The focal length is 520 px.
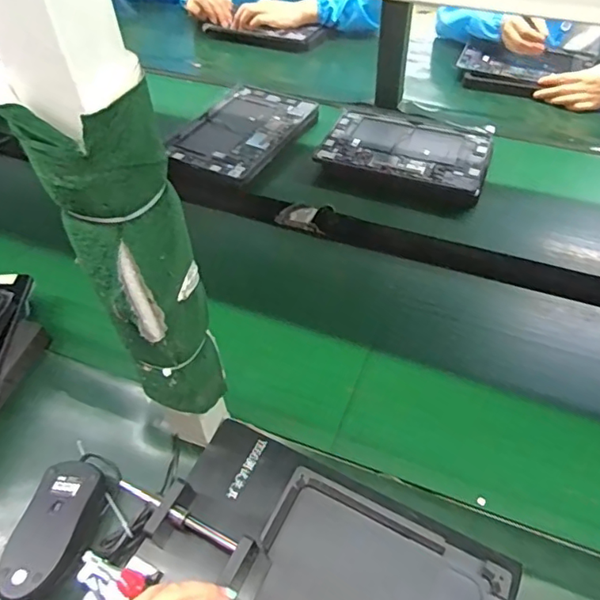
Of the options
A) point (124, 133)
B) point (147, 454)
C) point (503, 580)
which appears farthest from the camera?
point (147, 454)

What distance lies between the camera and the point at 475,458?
54.1 centimetres

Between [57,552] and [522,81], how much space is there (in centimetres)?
103.3

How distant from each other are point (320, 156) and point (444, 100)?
1.330 ft

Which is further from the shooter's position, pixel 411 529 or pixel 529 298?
pixel 529 298

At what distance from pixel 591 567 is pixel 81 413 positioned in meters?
0.495

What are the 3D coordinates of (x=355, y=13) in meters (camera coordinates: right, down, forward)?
(0.126, -0.644, 1.130)

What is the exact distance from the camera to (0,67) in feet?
0.805

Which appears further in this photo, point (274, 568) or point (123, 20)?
point (123, 20)

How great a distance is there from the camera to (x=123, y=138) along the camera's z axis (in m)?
0.253

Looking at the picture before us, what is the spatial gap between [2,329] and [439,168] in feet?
2.031

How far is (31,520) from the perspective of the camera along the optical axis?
0.457m

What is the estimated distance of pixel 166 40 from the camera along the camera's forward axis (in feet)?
4.157

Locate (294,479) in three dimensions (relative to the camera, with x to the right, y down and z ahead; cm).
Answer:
(-0.4, 15.8, 46.7)

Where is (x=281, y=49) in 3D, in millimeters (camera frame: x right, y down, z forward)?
(-41, -569, 1152)

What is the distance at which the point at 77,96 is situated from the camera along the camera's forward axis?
0.775 feet

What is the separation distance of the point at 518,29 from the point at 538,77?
0.096 metres

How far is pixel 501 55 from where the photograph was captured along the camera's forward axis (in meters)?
1.043

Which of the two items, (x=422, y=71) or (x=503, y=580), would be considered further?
(x=422, y=71)

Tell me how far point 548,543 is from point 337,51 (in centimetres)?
104.8

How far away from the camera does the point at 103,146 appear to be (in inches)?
9.85

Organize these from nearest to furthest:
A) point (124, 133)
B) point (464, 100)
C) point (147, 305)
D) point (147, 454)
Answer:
point (124, 133) < point (147, 305) < point (147, 454) < point (464, 100)

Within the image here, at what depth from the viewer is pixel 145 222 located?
0.976 feet
